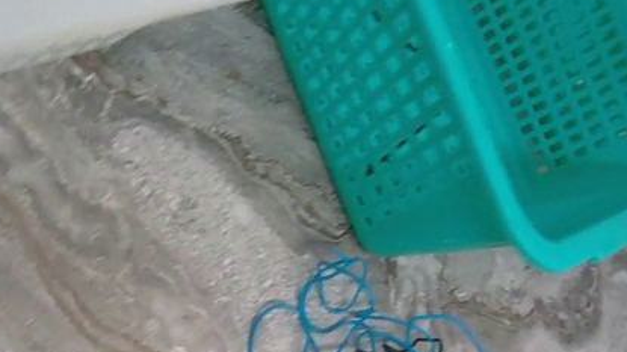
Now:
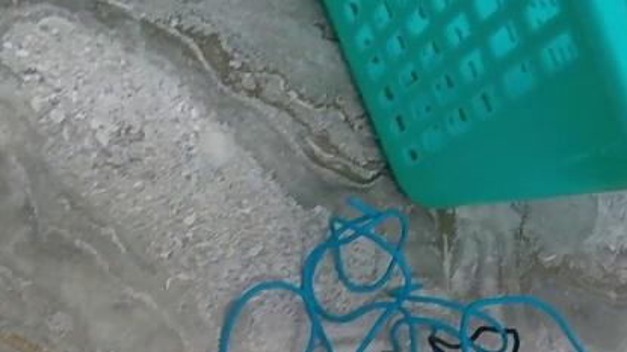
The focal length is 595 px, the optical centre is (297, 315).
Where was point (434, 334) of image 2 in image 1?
[386, 343]
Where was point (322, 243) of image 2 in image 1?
[311, 279]
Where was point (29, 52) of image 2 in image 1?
[128, 149]
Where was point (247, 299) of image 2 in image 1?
[263, 315]
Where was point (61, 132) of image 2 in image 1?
[148, 201]
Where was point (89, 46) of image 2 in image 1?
[163, 145]
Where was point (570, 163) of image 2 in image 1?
[470, 231]
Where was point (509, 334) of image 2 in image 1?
[436, 342]
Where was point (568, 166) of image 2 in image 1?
[469, 232]
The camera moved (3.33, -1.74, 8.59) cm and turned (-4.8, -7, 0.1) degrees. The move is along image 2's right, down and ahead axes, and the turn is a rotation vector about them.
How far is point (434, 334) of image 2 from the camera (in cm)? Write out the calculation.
In image 1: (386, 343)
Lens distortion: small
Without the rotation = (386, 343) rotated by (4.8, 7, -0.1) degrees = (462, 293)
Shift in y = 293 - 334 = -41 px
Pixels from centre = 293 - 315 = -22 px
Depth = (focal length × move down - pixels from centre × move ahead) / shift = (595 × (-1.74) - (-22) × 8.59) / (-41) = (-1035.3 - (-188.98)) / (-41) = -846.32 / (-41) = 20.6 cm
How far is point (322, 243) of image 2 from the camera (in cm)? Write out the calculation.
In image 1: (311, 279)
Lens distortion: small
Without the rotation = (311, 279) rotated by (4.8, 7, -0.1) degrees = (385, 228)
Shift in x = 385 - 322 = 63 px
Pixels from centre = 385 - 297 = 88 px
Depth = (focal length × move right - pixels from centre × move ahead) / shift = (595 × 3.33 - 88 × 8.59) / 63 = (1981.35 - 755.92) / 63 = 1225.43 / 63 = 19.5 cm
